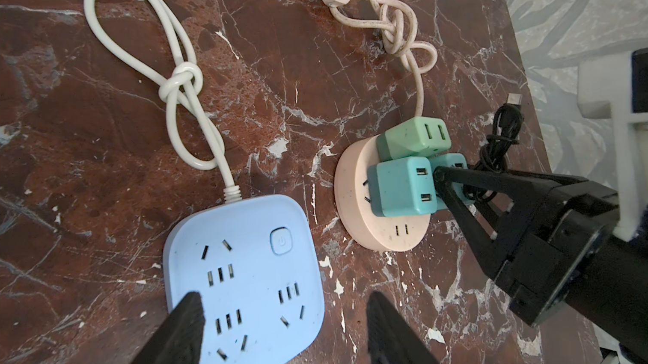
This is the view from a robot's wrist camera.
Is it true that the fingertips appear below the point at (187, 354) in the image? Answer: no
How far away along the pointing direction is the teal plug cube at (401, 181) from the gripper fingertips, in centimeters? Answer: 13.0 centimeters
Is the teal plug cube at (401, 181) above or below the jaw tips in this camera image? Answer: above
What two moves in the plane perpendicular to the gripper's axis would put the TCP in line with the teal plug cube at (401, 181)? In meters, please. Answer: 0.093 meters right, 0.038 meters down
